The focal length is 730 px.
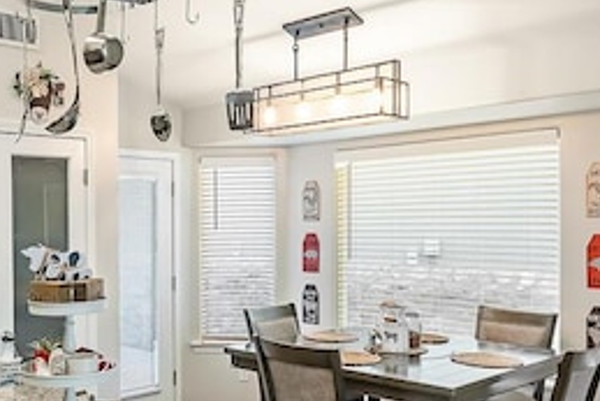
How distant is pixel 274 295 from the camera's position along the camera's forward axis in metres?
5.81

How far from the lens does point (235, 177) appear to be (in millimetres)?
5814

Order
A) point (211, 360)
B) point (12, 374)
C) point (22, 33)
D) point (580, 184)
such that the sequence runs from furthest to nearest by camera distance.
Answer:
point (211, 360) > point (580, 184) > point (22, 33) > point (12, 374)

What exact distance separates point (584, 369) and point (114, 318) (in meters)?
2.45

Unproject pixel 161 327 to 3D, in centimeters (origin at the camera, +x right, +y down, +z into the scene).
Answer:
(-109, 99, 556)

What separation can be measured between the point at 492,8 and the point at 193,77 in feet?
6.63

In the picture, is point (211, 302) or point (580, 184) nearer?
point (580, 184)

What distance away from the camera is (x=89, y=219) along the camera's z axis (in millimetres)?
4060

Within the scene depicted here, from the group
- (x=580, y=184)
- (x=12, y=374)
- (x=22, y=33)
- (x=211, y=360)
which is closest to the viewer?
(x=12, y=374)

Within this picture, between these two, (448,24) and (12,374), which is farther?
(448,24)

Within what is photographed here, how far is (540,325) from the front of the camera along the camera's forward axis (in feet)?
14.8

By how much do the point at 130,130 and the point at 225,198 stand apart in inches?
37.9

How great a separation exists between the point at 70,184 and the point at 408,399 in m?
2.10

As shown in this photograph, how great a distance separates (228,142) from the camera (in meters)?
5.53

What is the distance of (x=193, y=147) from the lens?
572 cm

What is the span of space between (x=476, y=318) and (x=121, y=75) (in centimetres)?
283

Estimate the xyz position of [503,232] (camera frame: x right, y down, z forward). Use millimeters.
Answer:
(1204, 210, 4944)

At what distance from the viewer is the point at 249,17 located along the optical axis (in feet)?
13.2

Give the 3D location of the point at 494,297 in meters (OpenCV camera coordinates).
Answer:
(1.16, 0.62, 4.98)

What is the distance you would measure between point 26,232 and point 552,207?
10.1ft

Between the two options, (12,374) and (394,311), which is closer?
(12,374)

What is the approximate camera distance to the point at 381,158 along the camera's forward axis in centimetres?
541

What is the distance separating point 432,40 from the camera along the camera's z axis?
4.21 metres
